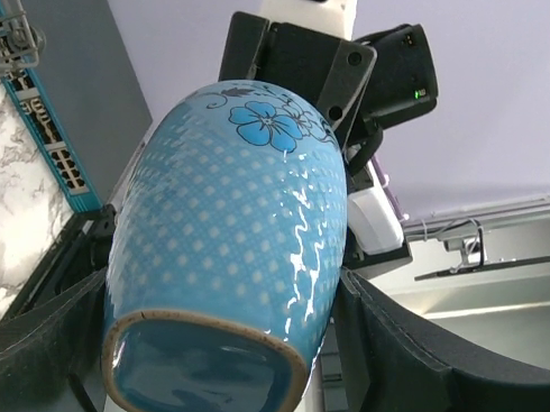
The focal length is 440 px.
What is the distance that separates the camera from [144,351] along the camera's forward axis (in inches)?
4.18

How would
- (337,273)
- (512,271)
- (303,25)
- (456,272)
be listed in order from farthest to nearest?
(512,271), (456,272), (303,25), (337,273)

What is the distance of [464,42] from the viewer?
2.422 ft

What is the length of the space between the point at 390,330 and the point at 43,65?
0.534m

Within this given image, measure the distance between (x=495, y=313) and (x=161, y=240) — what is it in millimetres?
3312

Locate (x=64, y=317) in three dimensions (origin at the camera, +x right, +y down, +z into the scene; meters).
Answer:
(-0.048, 0.025, 0.096)

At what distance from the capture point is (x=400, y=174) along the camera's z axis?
0.881 meters

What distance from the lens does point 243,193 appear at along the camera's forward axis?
0.380ft

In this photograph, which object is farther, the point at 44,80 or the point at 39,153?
the point at 39,153

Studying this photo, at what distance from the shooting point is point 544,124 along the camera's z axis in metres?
0.815

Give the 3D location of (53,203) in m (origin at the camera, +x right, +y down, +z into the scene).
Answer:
(-0.281, -0.003, 0.540)

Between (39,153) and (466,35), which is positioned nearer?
(39,153)

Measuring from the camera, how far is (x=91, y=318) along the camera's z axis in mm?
113

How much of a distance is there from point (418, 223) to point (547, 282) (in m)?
2.483

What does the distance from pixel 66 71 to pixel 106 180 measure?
14.9cm

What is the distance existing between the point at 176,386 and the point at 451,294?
313.6cm

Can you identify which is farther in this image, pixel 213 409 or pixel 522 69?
pixel 522 69

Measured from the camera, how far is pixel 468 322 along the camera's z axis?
2.957 meters

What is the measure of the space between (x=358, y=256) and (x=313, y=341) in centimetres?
50.1

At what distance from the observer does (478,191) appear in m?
0.898

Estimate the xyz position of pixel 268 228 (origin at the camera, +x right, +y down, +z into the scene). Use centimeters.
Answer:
(-0.2, 0.6, 11.3)

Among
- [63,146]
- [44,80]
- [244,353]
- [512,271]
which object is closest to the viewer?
[244,353]

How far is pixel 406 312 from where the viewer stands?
10.4 cm
